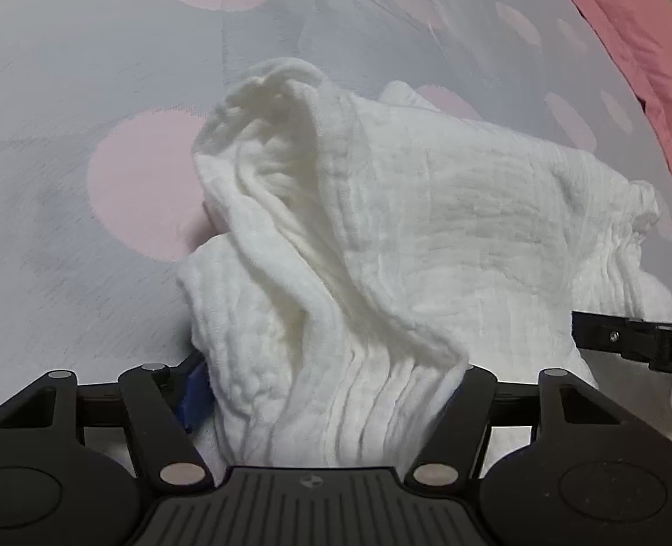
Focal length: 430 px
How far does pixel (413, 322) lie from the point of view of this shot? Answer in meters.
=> The depth is 0.115 meters.
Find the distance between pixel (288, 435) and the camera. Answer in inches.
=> Depth: 4.3 inches.
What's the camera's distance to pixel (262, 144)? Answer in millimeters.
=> Looks like 126 millimeters.
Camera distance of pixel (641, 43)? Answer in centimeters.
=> Looks like 53.1 centimeters.
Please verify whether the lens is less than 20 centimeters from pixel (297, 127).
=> yes
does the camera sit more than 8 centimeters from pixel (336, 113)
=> yes
